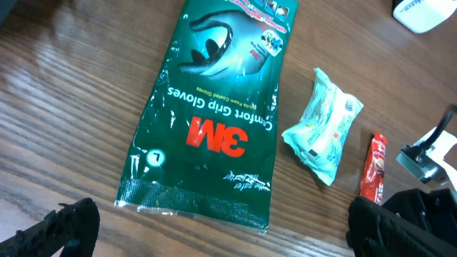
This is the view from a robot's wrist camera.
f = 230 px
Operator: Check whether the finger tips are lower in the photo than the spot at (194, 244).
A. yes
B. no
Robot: B.
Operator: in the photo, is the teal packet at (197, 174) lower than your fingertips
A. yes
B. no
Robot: B.
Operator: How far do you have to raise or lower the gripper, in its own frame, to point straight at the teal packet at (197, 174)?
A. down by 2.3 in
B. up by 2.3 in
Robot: A.
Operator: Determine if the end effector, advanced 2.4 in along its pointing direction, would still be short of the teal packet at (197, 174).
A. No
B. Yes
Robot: B.
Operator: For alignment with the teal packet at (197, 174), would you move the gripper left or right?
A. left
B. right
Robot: A.
